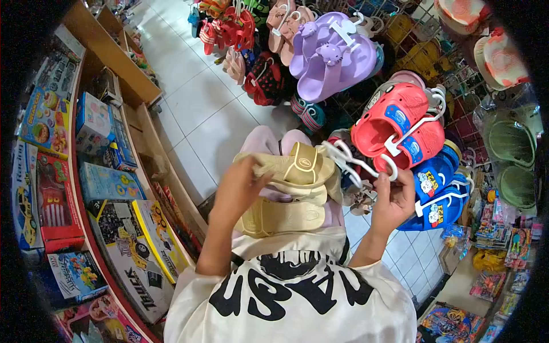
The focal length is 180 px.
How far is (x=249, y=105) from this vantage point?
1.034 meters

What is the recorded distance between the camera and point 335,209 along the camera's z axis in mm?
450

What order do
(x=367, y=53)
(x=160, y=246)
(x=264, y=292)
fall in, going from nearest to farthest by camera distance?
1. (x=264, y=292)
2. (x=367, y=53)
3. (x=160, y=246)

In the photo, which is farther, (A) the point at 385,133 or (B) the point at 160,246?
(B) the point at 160,246

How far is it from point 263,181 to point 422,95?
0.343m

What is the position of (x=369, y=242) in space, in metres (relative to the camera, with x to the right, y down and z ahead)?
(0.156, 0.112, 0.259)

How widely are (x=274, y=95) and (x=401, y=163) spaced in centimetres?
63.8

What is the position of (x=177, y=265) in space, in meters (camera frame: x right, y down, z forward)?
(-0.271, 0.237, 0.370)

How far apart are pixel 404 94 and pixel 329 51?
0.166m

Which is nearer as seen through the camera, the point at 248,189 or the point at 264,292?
the point at 264,292

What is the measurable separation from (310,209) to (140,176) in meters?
0.549

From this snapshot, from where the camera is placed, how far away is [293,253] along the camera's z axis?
1.051ft

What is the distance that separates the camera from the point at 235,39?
477 mm

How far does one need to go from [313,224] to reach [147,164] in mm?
792

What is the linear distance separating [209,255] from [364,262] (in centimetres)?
29.1

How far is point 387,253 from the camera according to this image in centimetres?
96.7

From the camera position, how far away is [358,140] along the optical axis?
1.032 ft

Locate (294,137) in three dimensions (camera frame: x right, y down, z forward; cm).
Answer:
(4.2, -11.2, 49.0)

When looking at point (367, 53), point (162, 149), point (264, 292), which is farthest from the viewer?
point (162, 149)

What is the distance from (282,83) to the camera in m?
0.678

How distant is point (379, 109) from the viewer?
0.266 meters

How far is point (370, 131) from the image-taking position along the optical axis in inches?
12.60

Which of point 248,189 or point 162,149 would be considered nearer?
point 248,189
